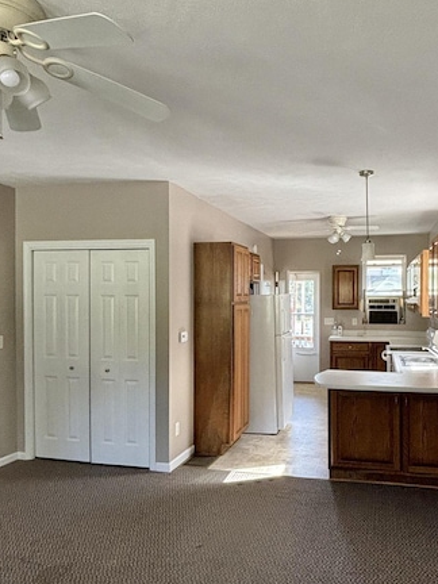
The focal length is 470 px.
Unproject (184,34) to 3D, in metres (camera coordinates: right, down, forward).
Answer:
(-0.12, -1.01, 1.94)

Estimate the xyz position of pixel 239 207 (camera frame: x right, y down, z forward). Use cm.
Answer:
(29, -98, 564)

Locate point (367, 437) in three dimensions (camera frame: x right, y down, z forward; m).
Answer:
(1.26, 1.23, 3.78)

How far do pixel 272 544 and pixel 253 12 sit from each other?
2925 millimetres

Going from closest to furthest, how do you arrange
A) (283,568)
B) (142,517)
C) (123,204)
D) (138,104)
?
(138,104) → (283,568) → (142,517) → (123,204)

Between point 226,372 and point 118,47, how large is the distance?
337 cm

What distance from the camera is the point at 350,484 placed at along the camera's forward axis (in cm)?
382

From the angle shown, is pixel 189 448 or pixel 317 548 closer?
pixel 317 548

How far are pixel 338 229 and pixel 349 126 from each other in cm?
330

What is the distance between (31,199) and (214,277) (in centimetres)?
188

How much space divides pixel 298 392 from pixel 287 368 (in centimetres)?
215

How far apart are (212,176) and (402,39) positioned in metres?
2.42

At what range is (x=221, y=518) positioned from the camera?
3394 mm

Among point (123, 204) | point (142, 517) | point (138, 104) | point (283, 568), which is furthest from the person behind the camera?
point (123, 204)

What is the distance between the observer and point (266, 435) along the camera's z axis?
17.8 ft

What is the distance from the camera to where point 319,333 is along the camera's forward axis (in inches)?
327

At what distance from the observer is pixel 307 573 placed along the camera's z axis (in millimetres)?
2612

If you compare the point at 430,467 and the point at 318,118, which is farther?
the point at 430,467

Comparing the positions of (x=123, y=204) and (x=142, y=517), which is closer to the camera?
(x=142, y=517)

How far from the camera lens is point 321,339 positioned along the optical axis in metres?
8.29

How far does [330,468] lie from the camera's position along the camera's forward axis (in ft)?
12.8

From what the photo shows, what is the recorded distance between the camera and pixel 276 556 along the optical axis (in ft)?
9.27

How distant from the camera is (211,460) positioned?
4.68 m
